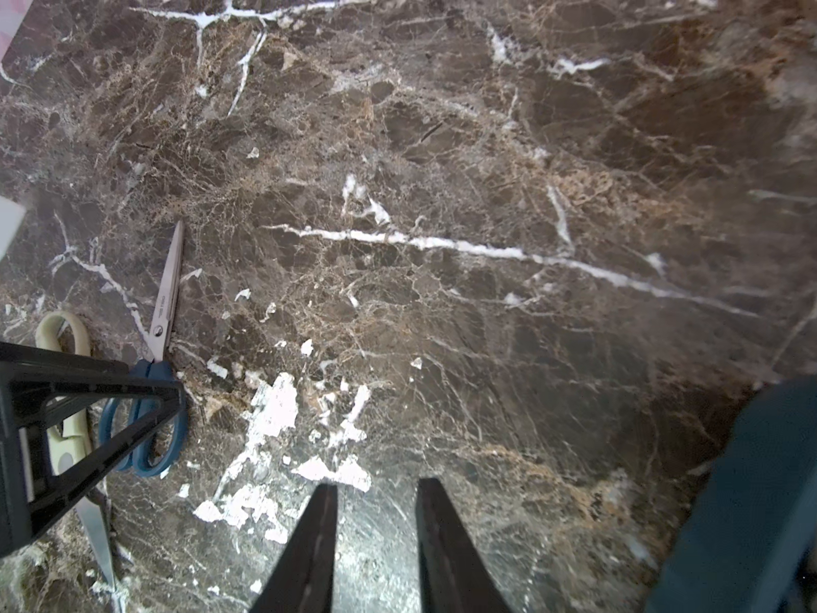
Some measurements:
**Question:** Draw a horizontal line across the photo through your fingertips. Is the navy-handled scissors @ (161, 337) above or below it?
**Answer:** Above.

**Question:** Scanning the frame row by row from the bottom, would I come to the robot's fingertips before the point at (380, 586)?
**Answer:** No.

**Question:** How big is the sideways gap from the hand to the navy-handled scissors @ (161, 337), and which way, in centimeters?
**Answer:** Left: 16.0 cm.

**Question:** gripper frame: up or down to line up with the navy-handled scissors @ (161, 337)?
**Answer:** Down.

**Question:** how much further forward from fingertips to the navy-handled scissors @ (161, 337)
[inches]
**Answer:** About 6.1 in.

